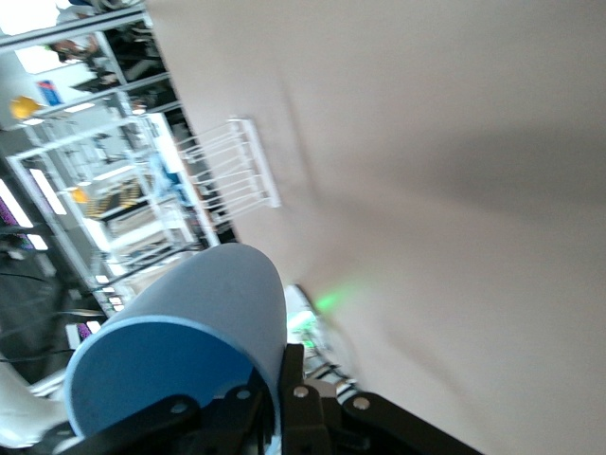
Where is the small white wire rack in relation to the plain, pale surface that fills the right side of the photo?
The white wire rack is next to the pale surface, against its left edge.

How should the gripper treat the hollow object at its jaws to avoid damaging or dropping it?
It should hold the cup with a gentle, steady grip so that the wall isn't squashed and the cup doesn't slip.

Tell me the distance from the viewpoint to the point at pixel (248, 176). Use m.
1.038 m.

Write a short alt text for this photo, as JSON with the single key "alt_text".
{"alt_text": "Tilted wrist-camera view of a black gripper at a light blue cup, with a plain pale surface to the right and a cluttered room behind."}

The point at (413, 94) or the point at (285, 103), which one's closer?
The point at (413, 94).

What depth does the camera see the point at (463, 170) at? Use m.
0.371 m.

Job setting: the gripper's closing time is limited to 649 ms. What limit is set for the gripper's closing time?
The gripper's closing time is limited to 649 ms.

